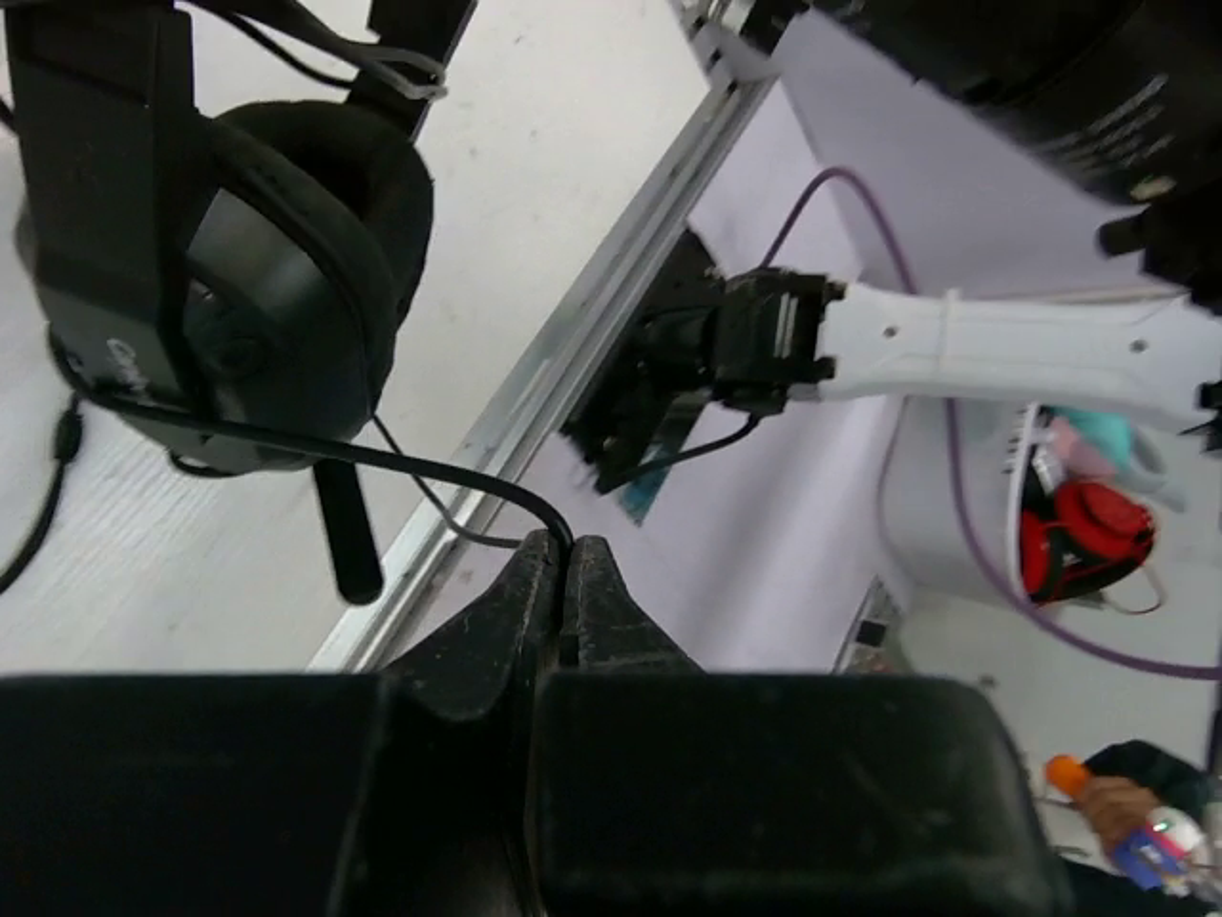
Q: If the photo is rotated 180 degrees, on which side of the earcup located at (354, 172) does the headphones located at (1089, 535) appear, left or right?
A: left
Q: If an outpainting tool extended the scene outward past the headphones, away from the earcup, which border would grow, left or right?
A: right
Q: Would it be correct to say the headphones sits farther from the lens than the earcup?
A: yes
